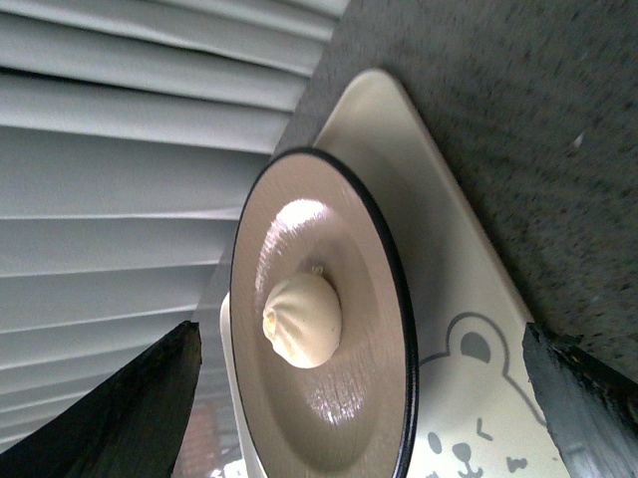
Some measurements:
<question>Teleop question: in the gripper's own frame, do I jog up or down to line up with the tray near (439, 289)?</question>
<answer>Down</answer>
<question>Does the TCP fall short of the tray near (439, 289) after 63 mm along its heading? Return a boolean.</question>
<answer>True</answer>
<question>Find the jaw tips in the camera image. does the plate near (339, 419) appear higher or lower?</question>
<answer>Lower</answer>
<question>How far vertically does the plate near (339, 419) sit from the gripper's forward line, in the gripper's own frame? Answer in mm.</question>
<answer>138 mm down</answer>
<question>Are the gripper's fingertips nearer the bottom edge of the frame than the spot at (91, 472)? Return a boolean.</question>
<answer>False</answer>
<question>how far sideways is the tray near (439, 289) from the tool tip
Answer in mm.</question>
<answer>50 mm right</answer>
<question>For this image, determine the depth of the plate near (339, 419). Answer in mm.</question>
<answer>~234 mm</answer>
